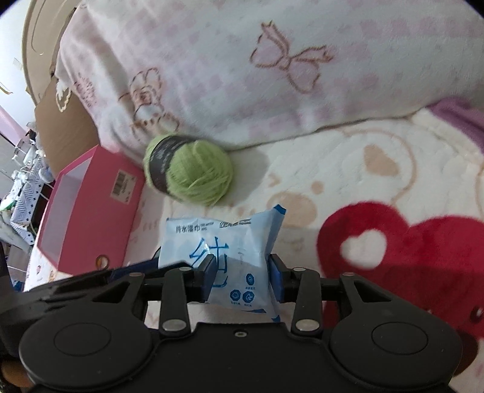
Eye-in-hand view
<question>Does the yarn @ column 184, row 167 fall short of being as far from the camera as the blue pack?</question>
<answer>no</answer>
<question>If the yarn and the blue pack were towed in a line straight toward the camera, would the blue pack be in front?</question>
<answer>yes</answer>
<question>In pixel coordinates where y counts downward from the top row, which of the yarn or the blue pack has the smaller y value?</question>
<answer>the yarn</answer>
